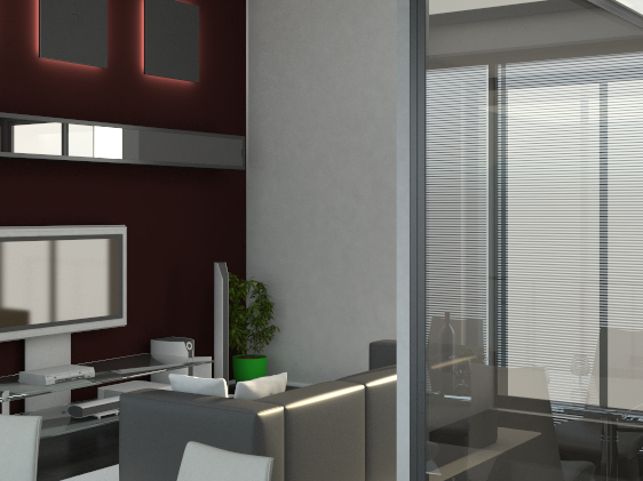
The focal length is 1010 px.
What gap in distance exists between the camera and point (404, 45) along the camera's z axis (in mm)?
3446

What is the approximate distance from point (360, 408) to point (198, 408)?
998 millimetres

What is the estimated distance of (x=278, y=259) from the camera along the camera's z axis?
9.43 metres

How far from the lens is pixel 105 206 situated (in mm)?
8125

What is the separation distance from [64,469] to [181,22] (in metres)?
4.11

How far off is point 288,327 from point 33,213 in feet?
9.19

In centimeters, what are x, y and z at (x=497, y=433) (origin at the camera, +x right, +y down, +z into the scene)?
(57, 62, 330)

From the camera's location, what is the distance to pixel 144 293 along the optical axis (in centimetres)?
851

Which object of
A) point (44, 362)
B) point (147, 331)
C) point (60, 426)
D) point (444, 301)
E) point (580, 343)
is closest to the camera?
point (580, 343)

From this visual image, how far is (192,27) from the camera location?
8.87 m

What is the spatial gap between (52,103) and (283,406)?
12.2 feet

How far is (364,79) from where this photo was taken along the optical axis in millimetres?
8857

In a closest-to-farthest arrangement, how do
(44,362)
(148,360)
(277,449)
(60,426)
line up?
(277,449) → (60,426) → (44,362) → (148,360)

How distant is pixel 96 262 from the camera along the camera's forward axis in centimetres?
779

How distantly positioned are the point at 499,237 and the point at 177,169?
5.87 meters

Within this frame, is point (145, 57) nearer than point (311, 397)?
No

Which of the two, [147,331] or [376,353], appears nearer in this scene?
[376,353]

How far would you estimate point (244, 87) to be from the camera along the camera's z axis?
957 centimetres

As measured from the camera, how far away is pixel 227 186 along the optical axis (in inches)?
369

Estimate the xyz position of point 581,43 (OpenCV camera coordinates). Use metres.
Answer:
(0.80, -0.60, 3.11)

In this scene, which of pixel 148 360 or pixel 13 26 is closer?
pixel 13 26

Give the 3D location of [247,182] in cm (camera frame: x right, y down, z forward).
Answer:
(-70, -55, 961)

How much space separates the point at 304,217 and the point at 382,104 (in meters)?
1.28
